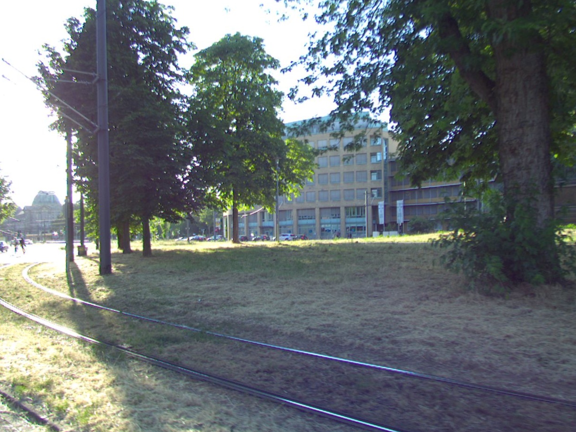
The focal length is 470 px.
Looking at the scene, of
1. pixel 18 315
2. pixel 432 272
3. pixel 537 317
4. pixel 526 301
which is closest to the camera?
pixel 537 317

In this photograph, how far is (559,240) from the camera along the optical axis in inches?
294

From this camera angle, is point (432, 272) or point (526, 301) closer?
point (526, 301)

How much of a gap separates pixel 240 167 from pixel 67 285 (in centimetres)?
1712

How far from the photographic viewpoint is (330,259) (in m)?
16.8

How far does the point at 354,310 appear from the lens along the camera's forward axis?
7.87m

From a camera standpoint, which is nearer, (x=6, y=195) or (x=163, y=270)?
(x=163, y=270)

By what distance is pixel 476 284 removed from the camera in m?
8.97

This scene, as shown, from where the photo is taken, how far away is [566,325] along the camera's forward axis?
19.9ft

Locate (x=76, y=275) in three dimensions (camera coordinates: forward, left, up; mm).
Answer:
(17051, 7967, -2186)

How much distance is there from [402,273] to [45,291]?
10.3m

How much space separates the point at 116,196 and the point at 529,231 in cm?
1822

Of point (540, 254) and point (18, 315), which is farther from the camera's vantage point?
point (18, 315)

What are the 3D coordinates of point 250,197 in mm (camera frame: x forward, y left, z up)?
(33203, 2701, 1249)

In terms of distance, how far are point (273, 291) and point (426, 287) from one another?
3.12 metres

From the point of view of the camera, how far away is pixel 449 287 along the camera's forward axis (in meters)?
8.84

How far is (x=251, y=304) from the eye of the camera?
9057 mm

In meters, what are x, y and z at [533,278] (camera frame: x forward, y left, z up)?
(7.73, -3.93, -0.97)

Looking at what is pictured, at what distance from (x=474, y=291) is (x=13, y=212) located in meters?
74.5

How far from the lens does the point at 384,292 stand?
9.39 meters

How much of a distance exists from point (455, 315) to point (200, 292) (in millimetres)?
5924

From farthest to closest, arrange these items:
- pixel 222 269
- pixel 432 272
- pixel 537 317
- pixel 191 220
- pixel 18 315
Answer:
1. pixel 191 220
2. pixel 222 269
3. pixel 432 272
4. pixel 18 315
5. pixel 537 317

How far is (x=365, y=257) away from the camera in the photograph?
16.5 meters
